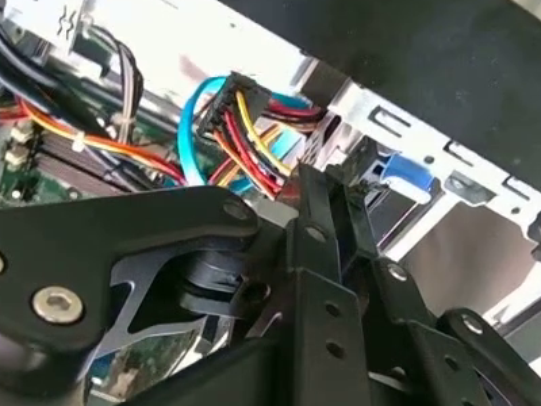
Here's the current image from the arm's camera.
1. If I drew a straight line from the surface at (80, 159) to the surface at (304, 349), how long would it be? Give it in cm.
31.4 cm
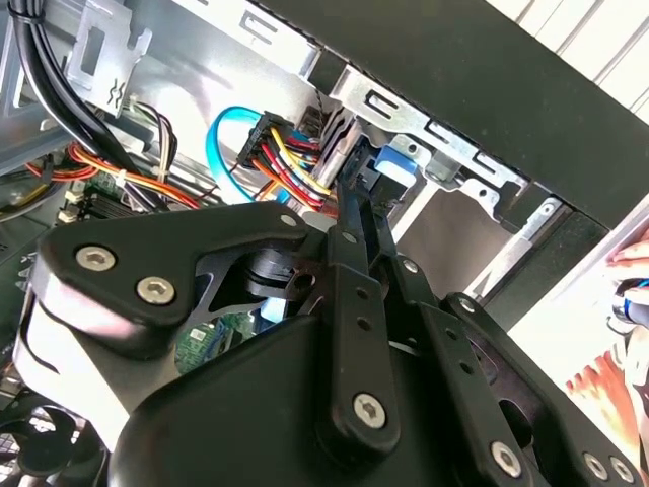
2. If I drew a straight line from the surface at (361, 199) to the surface at (435, 256), how long would it be? Give it in cm.
12.4 cm
